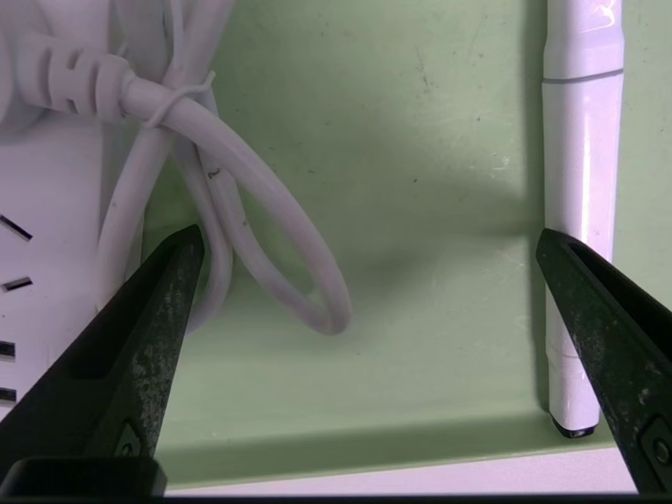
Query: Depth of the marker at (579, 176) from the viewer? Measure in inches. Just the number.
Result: 5
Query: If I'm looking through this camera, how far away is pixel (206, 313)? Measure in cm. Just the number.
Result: 14
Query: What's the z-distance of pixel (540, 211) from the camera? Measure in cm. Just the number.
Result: 13
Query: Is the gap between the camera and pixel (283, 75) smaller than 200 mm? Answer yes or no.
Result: yes
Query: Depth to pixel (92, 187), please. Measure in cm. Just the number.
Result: 11
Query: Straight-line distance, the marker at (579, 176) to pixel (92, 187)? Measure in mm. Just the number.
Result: 121
